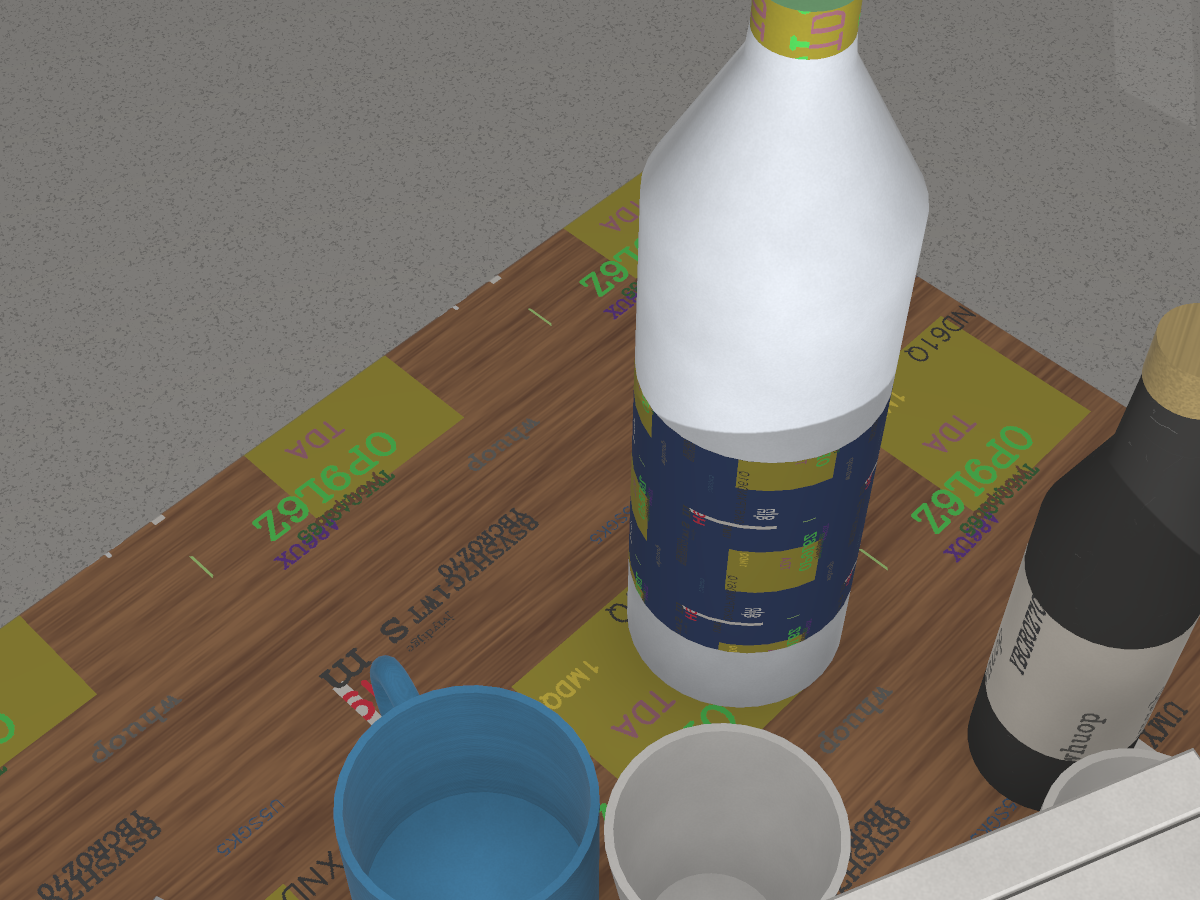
Euclidean the bottle seen at (765, 356)–the mug seen at (466, 798) ... 9.0 in.
d(pixel (512, 603), pixel (640, 613)) ... 2.5 in.
more distant of the bottle seen at (765, 356) / the mug seen at (466, 798) ... The mug.
pixel (678, 203) depth value ... 20.2 in.
deeper object, pixel (640, 613) vs pixel (1067, 657) ... Pixel (640, 613).
Euclidean distance pixel (678, 203) to pixel (547, 792) ... 9.4 in.
distance from camera to pixel (547, 792) ... 25.3 in.
pixel (860, 562) z-depth ... 28.8 in.
